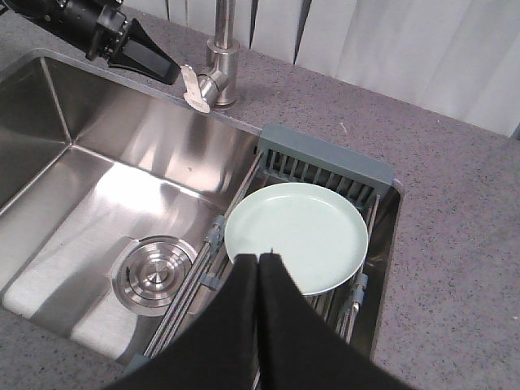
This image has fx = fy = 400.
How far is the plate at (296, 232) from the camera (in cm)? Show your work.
Real span ≈ 17.5 cm
Endpoints: (237, 205), (361, 262)
Span in pixels = √((361 - 237)² + (262 - 205)²) = 136 px
Depth = focal length · real span / span in pixels = 400 · 17.5 / 136 = 51.5 cm
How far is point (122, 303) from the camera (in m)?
0.605
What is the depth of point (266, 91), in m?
0.635
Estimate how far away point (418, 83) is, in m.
0.634
